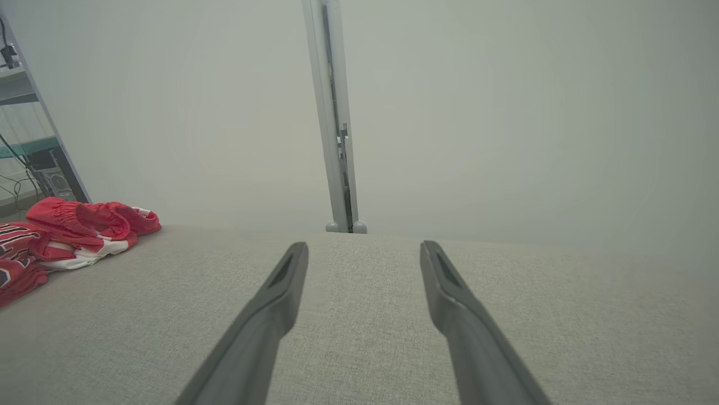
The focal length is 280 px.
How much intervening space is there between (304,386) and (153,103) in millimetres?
793

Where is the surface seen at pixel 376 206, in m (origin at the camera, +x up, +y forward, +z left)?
(-0.015, 0.716, -0.045)

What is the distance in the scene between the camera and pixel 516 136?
1.831 ft

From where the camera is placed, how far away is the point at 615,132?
0.506 m

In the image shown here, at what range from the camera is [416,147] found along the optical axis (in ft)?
2.047

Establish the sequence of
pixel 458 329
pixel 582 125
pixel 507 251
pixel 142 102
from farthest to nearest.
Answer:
pixel 142 102 → pixel 582 125 → pixel 507 251 → pixel 458 329

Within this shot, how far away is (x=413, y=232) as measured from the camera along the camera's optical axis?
0.713 m

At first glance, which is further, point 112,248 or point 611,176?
point 611,176

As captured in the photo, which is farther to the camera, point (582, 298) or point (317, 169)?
point (317, 169)

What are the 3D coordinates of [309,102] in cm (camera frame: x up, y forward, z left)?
(22.3, 63.1, 11.2)

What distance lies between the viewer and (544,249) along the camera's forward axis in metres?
0.382

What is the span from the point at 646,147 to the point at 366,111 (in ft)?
1.785

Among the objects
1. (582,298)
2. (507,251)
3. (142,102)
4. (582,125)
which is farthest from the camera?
(142,102)

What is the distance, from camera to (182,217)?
0.856m

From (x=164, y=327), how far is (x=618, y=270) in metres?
0.512

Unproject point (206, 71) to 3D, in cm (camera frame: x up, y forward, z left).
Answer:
(30.2, 63.9, 35.4)

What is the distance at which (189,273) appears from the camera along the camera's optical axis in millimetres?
358

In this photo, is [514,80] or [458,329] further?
[514,80]

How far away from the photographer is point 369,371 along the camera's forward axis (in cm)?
21.4

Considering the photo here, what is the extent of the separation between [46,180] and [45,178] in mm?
12

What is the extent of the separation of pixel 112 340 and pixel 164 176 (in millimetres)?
665

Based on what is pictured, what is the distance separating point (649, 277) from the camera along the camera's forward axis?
0.313 m

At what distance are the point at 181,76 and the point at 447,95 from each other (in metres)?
0.617
